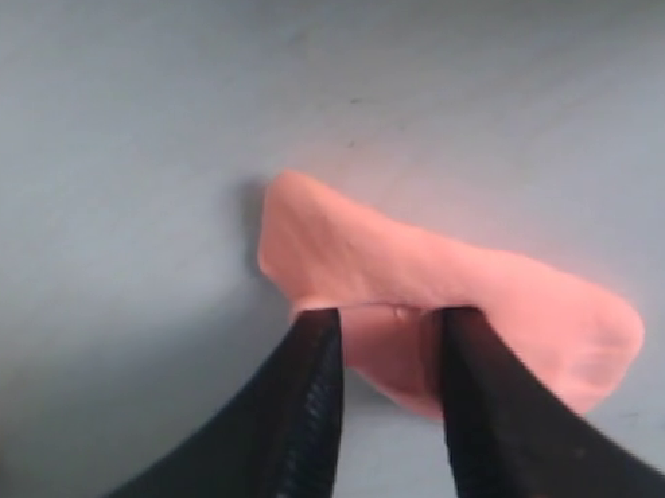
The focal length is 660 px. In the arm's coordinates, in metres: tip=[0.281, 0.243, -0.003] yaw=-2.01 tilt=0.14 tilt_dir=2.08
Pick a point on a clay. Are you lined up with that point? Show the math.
Clay: at (330, 251)
Spot straight below the gripper: (395, 354)
Gap right in the image ≈ -0.012 m
Gap up in the image ≈ 0.019 m
Image right, in the arm's axes = (cos(yaw), sin(yaw)) = (cos(-2.01), sin(-2.01)) = (-0.425, -0.905)
Image up, in the arm's axes = (-sin(yaw), cos(yaw)) = (0.905, -0.425)
Move = gap right × image right + gap up × image up = -0.012 × (-0.425, -0.905) + 0.019 × (0.905, -0.425) = (0.022, 0.003) m
New position = tip + move = (0.281, 0.243) + (0.022, 0.003) = (0.303, 0.246) m
Length of the move = √(0.022² + 0.003²) = 0.022 m
Lined up (within 0.02 m)? 0.022 ≥ 0.02, so no
